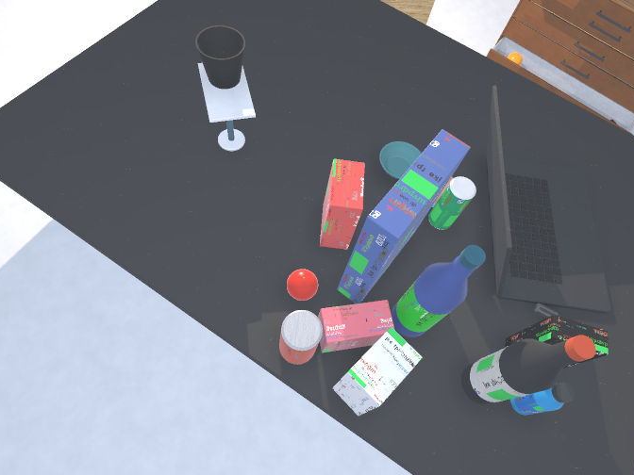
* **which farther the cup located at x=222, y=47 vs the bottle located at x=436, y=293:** The cup
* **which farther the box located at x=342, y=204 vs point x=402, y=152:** Point x=402, y=152
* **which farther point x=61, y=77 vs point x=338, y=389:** Point x=61, y=77
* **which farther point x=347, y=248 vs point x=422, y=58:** Point x=422, y=58
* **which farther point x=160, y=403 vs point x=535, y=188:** Point x=160, y=403
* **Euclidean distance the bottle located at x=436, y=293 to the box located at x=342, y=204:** 0.220 meters
